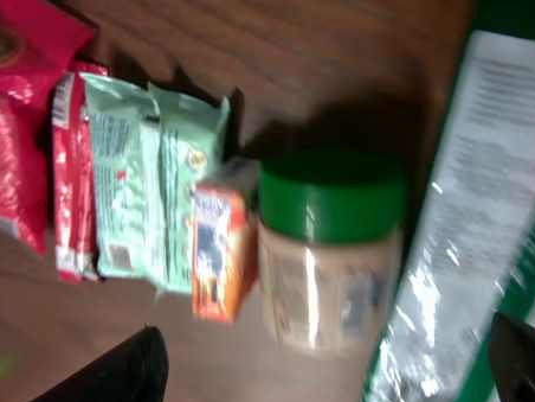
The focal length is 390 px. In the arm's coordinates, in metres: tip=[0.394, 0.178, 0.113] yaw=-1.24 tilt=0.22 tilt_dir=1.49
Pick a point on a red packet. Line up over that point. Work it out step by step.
Red packet: pixel (72, 146)
Spot straight below the gripper: (349, 248)
Gap right in the image: about -0.175 m
Gap up in the image: about 0.025 m
Image right, in the arm's axes = (cos(yaw), sin(yaw)) = (cos(-1.24), sin(-1.24)) = (0.325, -0.946)
Image up, in the arm's axes = (-sin(yaw), cos(yaw)) = (0.946, 0.325)
Move = gap right * image right + gap up * image up = -0.175 * (0.325, -0.946) + 0.025 * (0.946, 0.325) = (-0.033, 0.174) m
Target = tip + move = (0.394, 0.178) + (-0.033, 0.174) = (0.361, 0.352) m
Distance to move = sqrt((-0.033)^2 + 0.174^2) = 0.177 m
Lined up to begin with (within 0.02 m)? 0.177 >= 0.02, so no
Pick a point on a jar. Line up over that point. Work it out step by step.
Jar: pixel (333, 191)
Spot straight below the gripper: (349, 248)
Gap right in the image: about -0.007 m
Gap up in the image: about 0.023 m
Image right, in the arm's axes = (cos(yaw), sin(yaw)) = (cos(-1.24), sin(-1.24)) = (0.325, -0.946)
Image up, in the arm's axes = (-sin(yaw), cos(yaw)) = (0.946, 0.325)
Move = gap right * image right + gap up * image up = -0.007 * (0.325, -0.946) + 0.023 * (0.946, 0.325) = (0.019, 0.014) m
Target = tip + move = (0.394, 0.178) + (0.019, 0.014) = (0.413, 0.192) m
Distance to move = sqrt(0.019^2 + 0.014^2) = 0.024 m
Lined up to begin with (within 0.02 m)? 0.024 >= 0.02, so no
